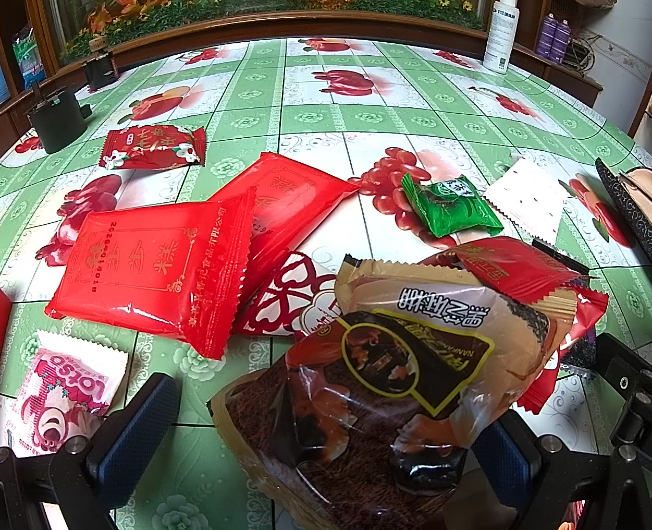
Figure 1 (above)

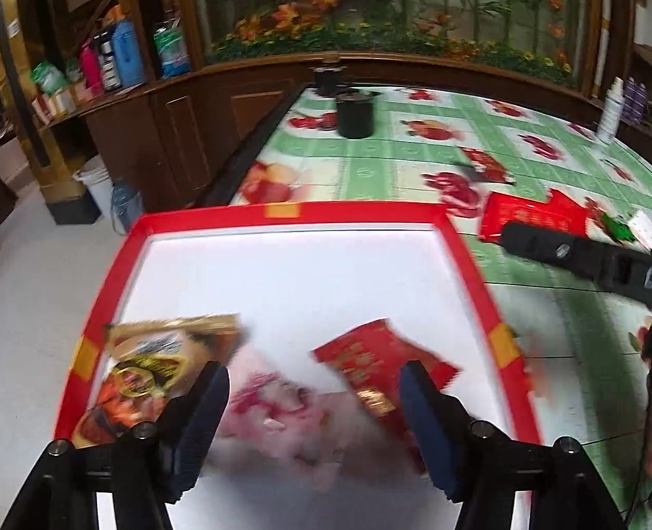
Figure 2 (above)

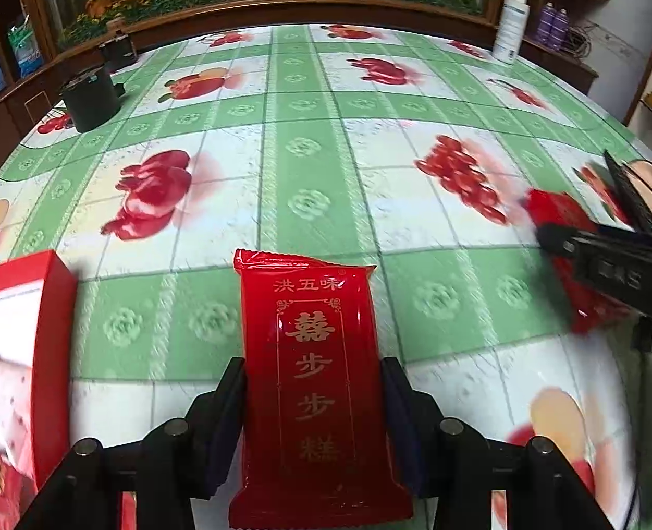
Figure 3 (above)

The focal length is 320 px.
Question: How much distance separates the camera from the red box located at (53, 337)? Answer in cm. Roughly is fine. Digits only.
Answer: 11

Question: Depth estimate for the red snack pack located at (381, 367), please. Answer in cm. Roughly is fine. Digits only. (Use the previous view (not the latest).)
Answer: 16

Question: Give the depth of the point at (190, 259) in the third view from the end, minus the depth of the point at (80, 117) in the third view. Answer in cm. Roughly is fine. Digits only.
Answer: -12

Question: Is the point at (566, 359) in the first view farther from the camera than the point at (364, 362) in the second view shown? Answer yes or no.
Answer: no

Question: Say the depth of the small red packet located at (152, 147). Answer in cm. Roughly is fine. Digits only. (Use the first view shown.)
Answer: 18

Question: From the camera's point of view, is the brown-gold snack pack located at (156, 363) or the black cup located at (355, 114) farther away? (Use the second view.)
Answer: black cup

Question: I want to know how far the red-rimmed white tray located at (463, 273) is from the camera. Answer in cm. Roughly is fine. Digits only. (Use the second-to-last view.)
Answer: 22

